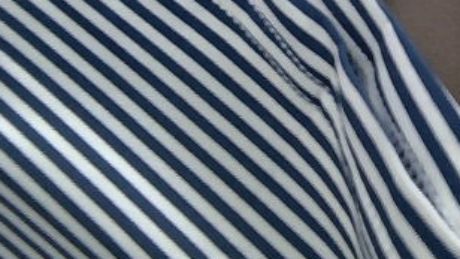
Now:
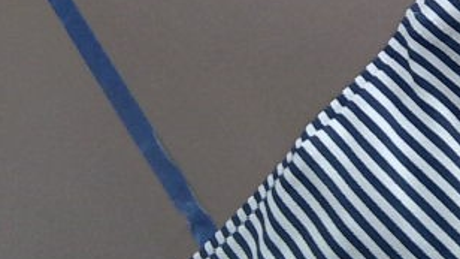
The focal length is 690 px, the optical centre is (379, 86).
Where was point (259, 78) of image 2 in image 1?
out of view
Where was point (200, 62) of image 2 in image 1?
out of view
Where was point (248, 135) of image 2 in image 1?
out of view
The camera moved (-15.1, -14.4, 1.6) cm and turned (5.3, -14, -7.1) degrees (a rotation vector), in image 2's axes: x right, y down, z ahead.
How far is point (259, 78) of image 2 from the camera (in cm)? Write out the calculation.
Match in image 1: out of view, so can't triangulate
Depth by eye ≈ 26.4 cm
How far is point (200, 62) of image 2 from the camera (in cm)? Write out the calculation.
Match in image 1: out of view, so can't triangulate
Depth by eye ≈ 27.3 cm
